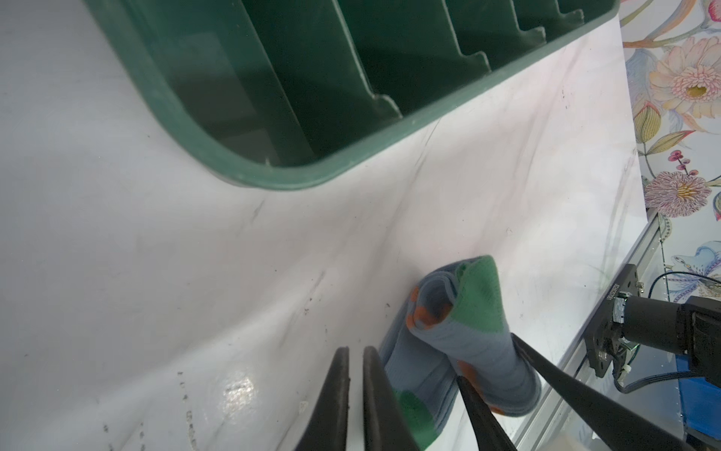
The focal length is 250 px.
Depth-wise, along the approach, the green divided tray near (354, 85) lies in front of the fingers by 44 mm.
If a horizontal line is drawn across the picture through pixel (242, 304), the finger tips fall below it.
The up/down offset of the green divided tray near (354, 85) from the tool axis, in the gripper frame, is 87 mm up.
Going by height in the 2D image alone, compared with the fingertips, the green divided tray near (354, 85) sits higher.
